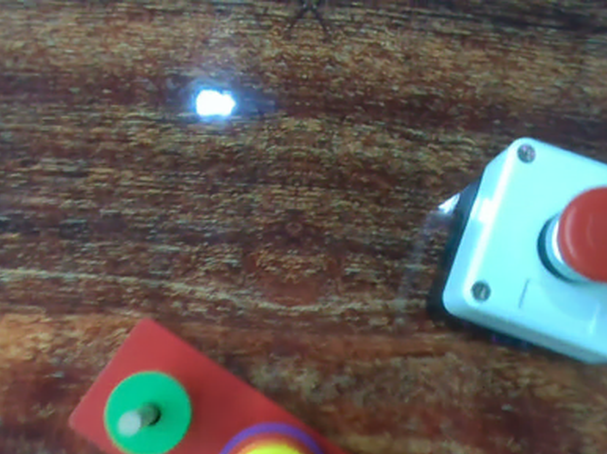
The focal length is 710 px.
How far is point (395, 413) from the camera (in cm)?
32.4
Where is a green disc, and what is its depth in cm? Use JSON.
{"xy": [150, 387], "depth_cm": 28.3}
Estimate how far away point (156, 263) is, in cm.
32.9
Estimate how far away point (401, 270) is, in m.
0.33
